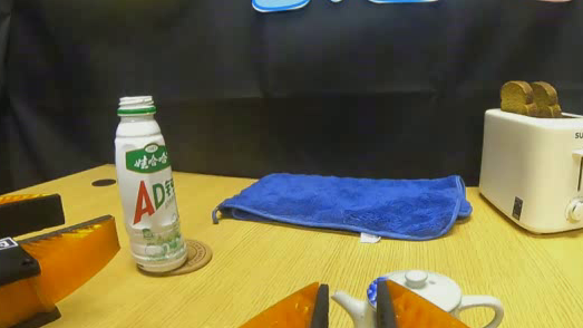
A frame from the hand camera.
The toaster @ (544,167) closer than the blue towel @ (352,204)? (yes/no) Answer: yes
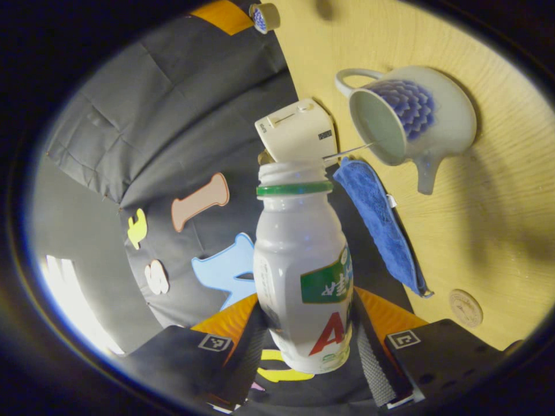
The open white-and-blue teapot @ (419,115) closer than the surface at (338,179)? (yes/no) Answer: yes
